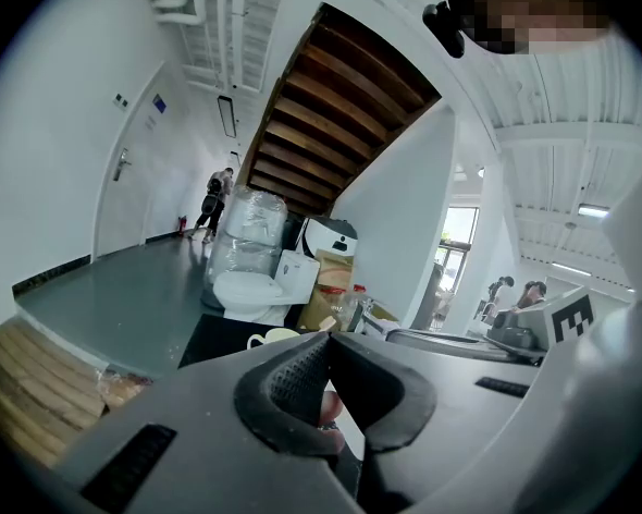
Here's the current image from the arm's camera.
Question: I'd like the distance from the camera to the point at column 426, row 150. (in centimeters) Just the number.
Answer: 122.3

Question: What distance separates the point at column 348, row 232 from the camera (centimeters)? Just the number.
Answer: 163.7

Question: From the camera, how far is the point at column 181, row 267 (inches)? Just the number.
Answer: 72.9

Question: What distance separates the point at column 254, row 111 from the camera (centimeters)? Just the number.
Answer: 228.6

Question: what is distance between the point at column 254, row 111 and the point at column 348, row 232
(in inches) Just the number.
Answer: 114.1

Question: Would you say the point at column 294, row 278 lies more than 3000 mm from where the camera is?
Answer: No

